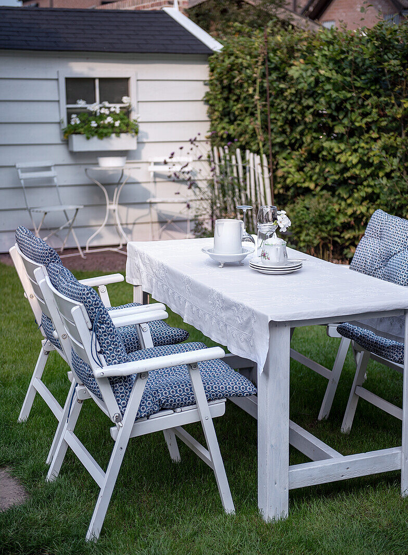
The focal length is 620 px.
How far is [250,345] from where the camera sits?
7.73 ft

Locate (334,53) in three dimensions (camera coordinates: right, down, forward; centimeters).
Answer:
(116, -199, 546)

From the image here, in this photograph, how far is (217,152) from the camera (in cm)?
769

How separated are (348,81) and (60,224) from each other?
161 inches

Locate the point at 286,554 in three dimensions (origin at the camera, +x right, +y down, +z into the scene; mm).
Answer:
(296, 998, 2211)

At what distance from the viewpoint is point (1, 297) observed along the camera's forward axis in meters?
5.83

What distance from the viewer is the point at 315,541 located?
7.52ft

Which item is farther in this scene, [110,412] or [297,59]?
[297,59]

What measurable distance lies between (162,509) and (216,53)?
260 inches

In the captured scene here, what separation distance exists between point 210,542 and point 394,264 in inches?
65.6

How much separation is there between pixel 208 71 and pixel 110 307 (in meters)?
5.87

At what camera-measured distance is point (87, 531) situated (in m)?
2.35

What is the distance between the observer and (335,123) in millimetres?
5669

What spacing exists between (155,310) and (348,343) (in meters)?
1.09

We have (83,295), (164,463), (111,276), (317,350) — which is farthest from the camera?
(317,350)

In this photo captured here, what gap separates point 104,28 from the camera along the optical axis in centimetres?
807

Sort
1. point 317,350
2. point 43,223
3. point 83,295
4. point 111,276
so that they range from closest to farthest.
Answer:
point 83,295
point 111,276
point 317,350
point 43,223

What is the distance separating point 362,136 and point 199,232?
261 centimetres

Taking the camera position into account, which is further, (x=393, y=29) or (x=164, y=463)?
(x=393, y=29)

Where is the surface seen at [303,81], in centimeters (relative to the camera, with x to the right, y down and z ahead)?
(94, -185, 581)

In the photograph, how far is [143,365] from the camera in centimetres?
219

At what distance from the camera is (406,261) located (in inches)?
120

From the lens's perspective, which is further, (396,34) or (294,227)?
(294,227)
